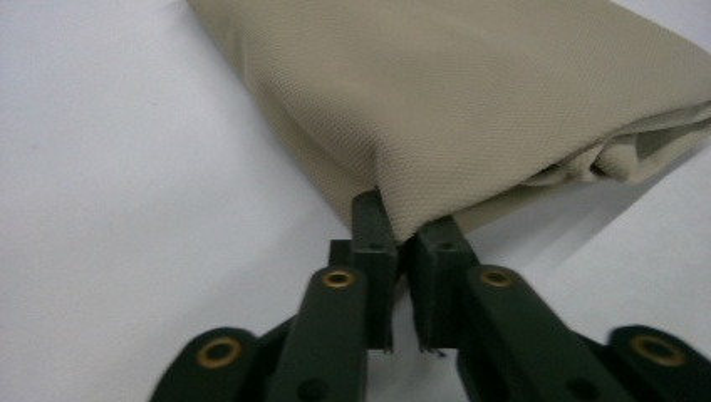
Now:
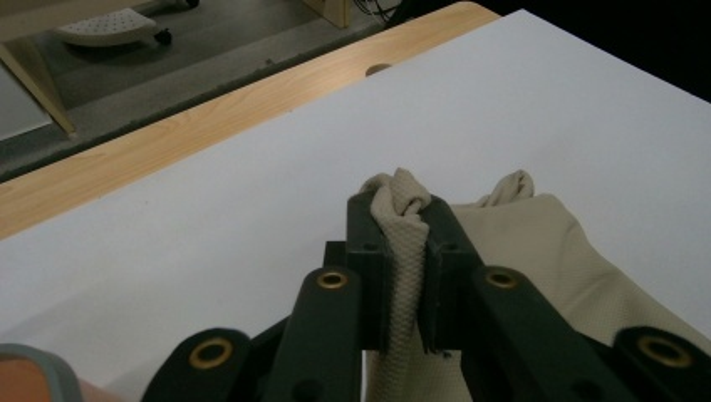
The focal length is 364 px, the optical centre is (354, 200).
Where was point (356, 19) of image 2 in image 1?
out of view
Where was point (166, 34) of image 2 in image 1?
out of view
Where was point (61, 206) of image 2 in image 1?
out of view
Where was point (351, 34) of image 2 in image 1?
out of view
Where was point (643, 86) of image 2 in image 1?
out of view
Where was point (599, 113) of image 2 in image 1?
out of view
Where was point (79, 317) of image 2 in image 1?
out of view
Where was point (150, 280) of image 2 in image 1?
out of view
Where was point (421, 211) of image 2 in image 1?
moved
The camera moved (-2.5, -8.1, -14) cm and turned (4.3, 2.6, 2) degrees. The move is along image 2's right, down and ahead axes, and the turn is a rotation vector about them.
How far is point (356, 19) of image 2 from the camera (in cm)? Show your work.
Match in image 1: out of view, so can't triangulate
Depth ≈ 169.4 cm
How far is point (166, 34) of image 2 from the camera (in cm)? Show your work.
Match in image 1: out of view, so can't triangulate
Depth ≈ 152.9 cm
